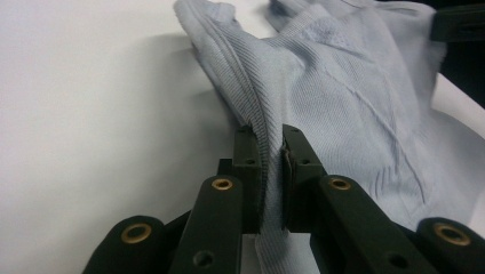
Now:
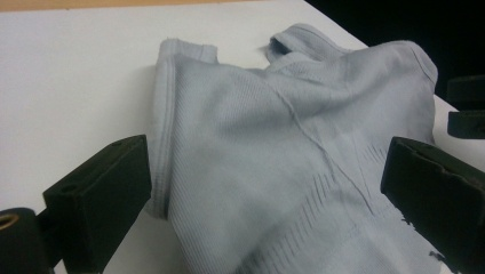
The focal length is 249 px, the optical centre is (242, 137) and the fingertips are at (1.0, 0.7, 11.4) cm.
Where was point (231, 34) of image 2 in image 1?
out of view
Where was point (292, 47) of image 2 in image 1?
[292, 5]
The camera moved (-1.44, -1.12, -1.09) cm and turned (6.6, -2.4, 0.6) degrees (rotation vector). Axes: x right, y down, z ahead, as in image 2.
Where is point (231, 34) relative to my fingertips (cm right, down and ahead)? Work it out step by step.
In image 1: out of view, so can't triangulate
Estimated depth ≈ 32.4 cm
Right of the camera = (x - centre x) × depth / focal length = (231 - 242) × 32.4 / 249 = -1.4 cm
Down from the camera = (y - centre y) × depth / focal length = (34 - 137) × 32.4 / 249 = -13.4 cm
From the fingertips = (right, down, depth) - fingertips = (-1.4, -13.4, 32.4) - (1.0, 0.7, 11.4) = (-2.4, -14.1, 21.0) cm
Is that point where the fingertips would close? no
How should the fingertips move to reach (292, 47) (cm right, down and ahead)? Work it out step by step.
In image 1: (292, 5)
Lens distortion: small
With the camera's turn undone = (292, 5) rotated by (-6.6, 2.4, -0.6) degrees = (299, 38)
Parallax in y = 38 - 47 = -9 px, too small to triangulate
Estimated depth ≈ 30.9 cm
Right of the camera = (x - centre x) × depth / focal length = (292 - 242) × 30.9 / 249 = 6.2 cm
Down from the camera = (y - centre y) × depth / focal length = (47 - 137) × 30.9 / 249 = -11.2 cm
From the fingertips = (right, down, depth) - fingertips = (6.2, -11.2, 30.9) - (1.0, 0.7, 11.4) = (5.2, -11.9, 19.5) cm
Is that point where the fingertips would close? no
